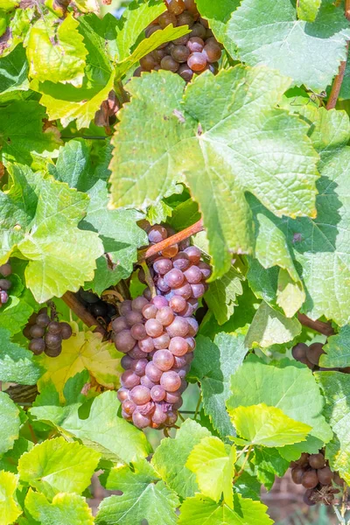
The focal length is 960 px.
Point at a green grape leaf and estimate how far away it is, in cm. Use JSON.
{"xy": [215, 146], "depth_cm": 65.5}
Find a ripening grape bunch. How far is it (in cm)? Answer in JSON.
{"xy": [159, 333], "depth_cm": 70.9}
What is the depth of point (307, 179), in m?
0.641
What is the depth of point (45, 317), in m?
0.756
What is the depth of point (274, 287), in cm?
69.9
